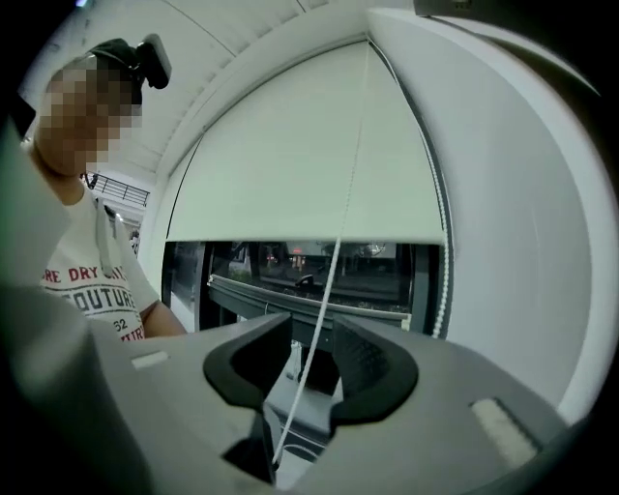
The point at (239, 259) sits 22.9in from the camera.
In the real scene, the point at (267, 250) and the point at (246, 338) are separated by 18.7in, point to point.
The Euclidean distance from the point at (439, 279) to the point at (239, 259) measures 25.9in.
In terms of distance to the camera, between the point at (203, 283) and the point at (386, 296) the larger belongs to the point at (203, 283).
